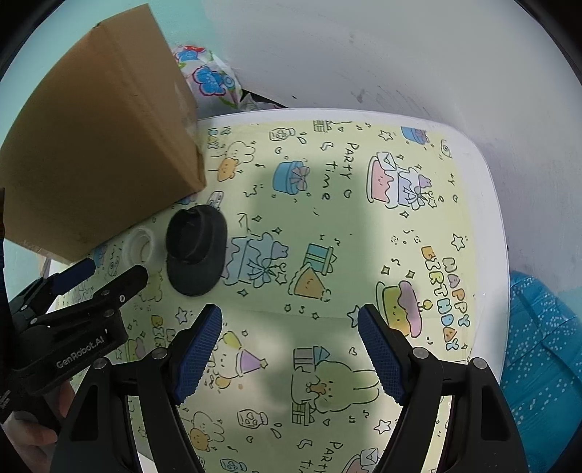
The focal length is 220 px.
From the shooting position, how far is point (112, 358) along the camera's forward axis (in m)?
0.147

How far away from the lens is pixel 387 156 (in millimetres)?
161

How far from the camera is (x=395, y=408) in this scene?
10.8cm

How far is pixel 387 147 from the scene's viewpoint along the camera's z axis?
0.163 meters

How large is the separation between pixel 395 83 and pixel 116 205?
29.1 cm

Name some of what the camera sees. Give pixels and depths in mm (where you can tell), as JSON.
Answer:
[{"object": "pale-yellow birthday-print cover", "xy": [328, 232], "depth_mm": 152}, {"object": "table", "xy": [484, 189]}]

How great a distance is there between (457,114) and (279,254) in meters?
0.219

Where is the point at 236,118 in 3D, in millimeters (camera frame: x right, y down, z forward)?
(-53, -129, 197)

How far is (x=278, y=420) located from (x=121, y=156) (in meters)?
0.204

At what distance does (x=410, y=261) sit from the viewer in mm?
136

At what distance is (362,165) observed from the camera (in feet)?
0.529

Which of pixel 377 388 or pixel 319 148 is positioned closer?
pixel 377 388

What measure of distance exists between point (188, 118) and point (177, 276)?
0.149 metres

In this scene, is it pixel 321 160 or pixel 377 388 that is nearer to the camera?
pixel 377 388

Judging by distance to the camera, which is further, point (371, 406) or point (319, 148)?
point (319, 148)

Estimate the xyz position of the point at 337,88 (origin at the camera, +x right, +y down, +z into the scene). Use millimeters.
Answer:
(62, -201, 232)

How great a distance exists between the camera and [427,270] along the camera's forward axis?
0.133 metres

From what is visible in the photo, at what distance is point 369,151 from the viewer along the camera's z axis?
0.164 metres
